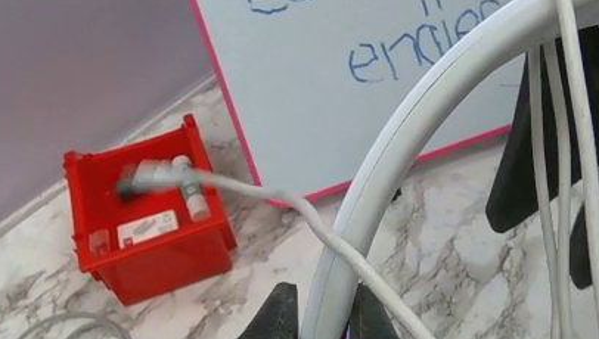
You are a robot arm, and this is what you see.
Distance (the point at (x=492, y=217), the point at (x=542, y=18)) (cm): 15
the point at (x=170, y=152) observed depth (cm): 66
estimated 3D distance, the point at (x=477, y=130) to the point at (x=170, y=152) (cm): 31
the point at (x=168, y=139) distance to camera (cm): 65
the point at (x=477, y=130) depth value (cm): 61
